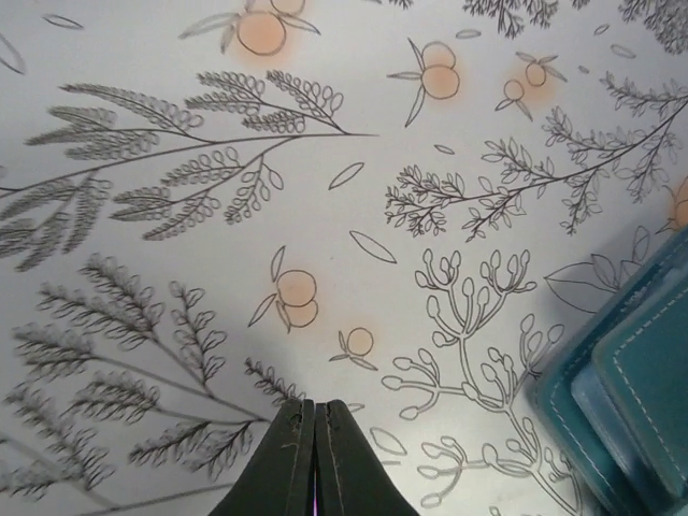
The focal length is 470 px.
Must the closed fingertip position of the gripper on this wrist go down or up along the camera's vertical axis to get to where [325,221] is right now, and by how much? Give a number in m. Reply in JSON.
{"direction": "up", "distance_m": 0.043}

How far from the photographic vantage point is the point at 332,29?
0.114m

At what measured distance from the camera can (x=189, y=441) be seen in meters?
0.100

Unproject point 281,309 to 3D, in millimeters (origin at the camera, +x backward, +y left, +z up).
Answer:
(-107, 15, -12)

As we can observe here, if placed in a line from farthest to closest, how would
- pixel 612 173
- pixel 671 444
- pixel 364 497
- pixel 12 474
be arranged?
pixel 612 173, pixel 671 444, pixel 12 474, pixel 364 497

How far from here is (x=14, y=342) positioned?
0.089 meters

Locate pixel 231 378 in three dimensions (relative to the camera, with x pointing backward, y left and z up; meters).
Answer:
(-0.103, 0.025, -0.027)

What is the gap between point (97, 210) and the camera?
9.5 cm

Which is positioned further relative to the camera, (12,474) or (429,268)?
(429,268)

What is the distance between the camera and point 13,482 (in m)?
0.088

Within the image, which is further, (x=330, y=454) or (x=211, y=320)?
(x=211, y=320)

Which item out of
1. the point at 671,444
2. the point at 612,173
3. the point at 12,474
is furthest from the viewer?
the point at 612,173

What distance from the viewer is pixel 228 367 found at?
0.338 feet

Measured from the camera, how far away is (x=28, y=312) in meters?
0.090

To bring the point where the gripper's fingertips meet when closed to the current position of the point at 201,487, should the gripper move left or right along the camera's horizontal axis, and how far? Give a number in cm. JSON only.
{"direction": "left", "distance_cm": 2.6}

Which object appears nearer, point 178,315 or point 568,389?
point 178,315

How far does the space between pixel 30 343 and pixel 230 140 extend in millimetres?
60

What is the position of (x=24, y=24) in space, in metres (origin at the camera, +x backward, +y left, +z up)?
(-0.091, 0.067, 0.049)

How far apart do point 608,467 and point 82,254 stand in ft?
0.454

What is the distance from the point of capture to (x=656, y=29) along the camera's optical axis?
0.148 metres

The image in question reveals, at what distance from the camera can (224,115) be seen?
0.104m

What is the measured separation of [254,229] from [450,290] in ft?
0.173

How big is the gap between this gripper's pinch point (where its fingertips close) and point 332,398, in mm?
16

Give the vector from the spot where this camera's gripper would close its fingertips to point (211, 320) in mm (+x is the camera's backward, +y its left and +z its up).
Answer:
(-7, 24, 20)

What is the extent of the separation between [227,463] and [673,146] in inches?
6.18

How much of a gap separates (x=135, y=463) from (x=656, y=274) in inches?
5.59

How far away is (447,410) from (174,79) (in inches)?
4.08
